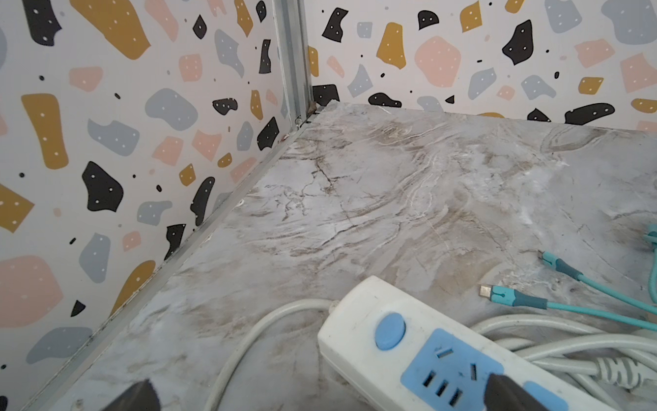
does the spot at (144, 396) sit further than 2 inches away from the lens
Yes
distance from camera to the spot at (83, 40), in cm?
24.9
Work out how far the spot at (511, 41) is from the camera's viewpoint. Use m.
0.402
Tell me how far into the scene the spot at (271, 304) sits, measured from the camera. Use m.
0.239
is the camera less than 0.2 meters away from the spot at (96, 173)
No
